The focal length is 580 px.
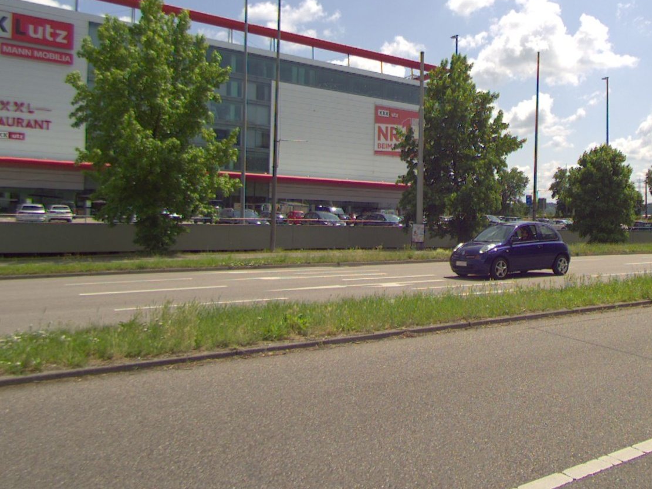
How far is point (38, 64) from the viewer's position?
74.5 meters

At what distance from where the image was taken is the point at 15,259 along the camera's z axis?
18.3 m

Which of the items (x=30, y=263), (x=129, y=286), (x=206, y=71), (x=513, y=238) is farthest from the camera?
(x=206, y=71)

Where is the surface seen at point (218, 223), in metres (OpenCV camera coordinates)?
(-5.43, -1.07, 31.11)

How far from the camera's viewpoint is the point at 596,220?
36.8 meters

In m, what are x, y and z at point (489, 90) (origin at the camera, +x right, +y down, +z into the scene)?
(9.00, -8.15, 30.47)

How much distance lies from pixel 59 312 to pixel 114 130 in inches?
592

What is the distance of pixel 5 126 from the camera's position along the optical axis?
241 feet

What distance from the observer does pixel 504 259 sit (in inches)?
587

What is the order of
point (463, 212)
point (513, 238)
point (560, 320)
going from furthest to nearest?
point (463, 212) > point (513, 238) > point (560, 320)

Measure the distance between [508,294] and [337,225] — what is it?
2566 cm

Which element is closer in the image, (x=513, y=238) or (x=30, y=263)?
(x=513, y=238)

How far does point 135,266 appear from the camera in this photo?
733 inches

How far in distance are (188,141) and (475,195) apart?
1385 centimetres

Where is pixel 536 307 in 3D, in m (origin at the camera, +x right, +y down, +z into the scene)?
(2.99, 0.87, 7.91)

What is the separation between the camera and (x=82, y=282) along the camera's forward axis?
1433cm

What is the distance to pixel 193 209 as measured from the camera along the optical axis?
24930 mm

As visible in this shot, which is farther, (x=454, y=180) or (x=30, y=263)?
(x=454, y=180)

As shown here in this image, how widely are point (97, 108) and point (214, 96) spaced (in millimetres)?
5141

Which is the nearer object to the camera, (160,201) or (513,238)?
(513,238)

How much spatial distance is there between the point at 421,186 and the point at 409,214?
2.94 m

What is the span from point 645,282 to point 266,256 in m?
13.5

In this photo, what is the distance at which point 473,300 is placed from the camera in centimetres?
788
